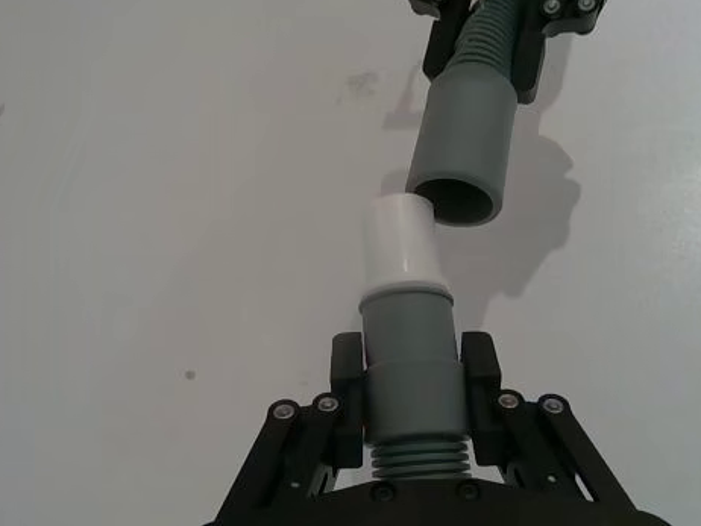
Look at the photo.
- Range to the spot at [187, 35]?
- 34.1cm
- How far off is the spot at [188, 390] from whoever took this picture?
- 26.0cm
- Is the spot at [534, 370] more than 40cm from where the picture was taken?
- no
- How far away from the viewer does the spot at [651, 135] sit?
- 24.5cm
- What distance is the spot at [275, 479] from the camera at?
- 12.1cm
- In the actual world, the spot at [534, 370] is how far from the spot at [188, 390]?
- 14.5cm
